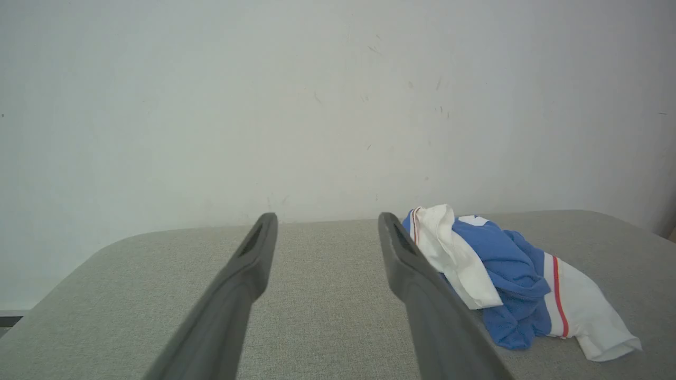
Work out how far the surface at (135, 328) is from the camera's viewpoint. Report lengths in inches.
10.8 in

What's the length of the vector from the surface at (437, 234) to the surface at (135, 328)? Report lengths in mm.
345 mm

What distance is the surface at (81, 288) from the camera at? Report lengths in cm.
34.2 cm

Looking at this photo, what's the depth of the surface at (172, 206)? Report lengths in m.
0.616 m

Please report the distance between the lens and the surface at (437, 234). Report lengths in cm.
29.6 cm

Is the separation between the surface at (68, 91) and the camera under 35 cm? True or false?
false

